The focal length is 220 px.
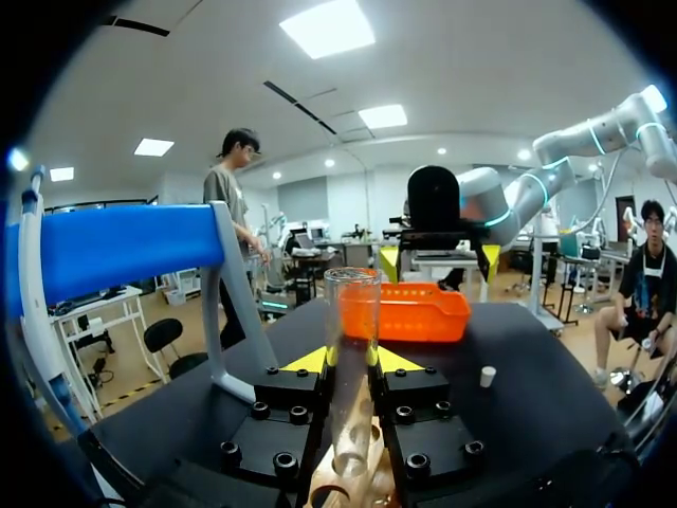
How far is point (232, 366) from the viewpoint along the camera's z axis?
0.341 m

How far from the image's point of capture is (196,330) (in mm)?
2144

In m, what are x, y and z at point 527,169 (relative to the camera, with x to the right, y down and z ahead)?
(4.381, -2.354, 3.889)

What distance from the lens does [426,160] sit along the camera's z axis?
14.360 feet

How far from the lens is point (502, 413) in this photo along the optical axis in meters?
0.191

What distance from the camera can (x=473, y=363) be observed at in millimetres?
319

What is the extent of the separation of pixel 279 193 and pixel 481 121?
537.6cm

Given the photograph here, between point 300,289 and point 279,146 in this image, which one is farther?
point 279,146

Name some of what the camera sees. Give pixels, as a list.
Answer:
- rack (349, 493)
- test tube (351, 308)

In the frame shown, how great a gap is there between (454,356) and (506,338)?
143mm

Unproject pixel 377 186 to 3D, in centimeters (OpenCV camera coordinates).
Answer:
(63.5, -182.9, 501.5)

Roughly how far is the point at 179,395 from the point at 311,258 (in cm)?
205.5

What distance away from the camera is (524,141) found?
2549 millimetres

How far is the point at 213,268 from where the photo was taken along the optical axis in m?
0.232

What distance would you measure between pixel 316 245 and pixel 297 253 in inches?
123.82

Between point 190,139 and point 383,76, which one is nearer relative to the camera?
point 383,76

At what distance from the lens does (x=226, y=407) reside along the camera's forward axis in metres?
0.235

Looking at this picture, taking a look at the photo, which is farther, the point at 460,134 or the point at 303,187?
the point at 303,187
